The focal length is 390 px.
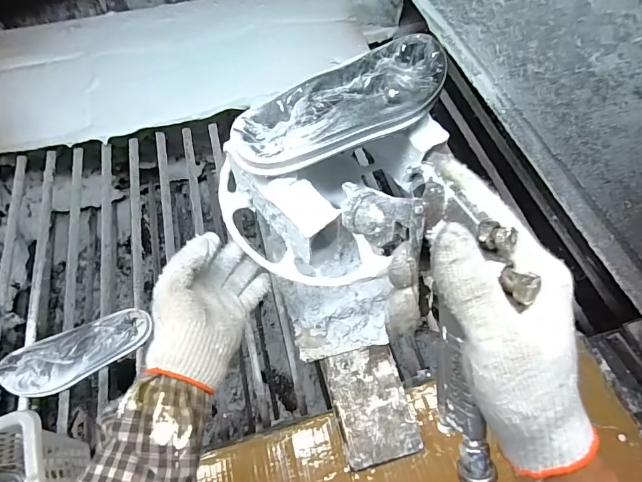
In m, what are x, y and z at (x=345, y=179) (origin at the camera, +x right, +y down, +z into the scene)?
(0.032, -0.081, 0.513)

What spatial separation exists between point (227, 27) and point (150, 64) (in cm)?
23.2

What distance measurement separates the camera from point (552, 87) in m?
0.61

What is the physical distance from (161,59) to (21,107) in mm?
352

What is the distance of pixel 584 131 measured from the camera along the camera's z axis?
0.57 m

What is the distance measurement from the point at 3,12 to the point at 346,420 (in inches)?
69.55

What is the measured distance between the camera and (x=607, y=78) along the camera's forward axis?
51.8 cm

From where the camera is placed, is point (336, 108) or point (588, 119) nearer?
point (336, 108)

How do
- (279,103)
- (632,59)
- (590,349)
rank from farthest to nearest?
(590,349) > (632,59) > (279,103)

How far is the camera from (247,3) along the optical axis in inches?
43.28

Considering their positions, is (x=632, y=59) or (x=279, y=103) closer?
(x=279, y=103)

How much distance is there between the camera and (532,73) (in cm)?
64.1

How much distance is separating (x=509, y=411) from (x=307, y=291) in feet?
1.47

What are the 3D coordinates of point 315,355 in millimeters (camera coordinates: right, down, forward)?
(-9, 178, 607)

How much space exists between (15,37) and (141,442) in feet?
4.12

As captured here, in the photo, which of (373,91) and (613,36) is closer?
(373,91)

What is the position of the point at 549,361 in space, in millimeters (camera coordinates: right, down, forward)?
(110, 58, 188)

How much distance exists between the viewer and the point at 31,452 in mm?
430

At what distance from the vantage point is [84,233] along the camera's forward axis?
48.60 inches

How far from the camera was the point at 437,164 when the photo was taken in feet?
0.74

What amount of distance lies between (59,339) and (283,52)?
0.85m

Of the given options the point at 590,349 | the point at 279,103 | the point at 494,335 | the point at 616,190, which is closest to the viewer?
the point at 494,335

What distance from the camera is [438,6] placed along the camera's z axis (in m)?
0.85
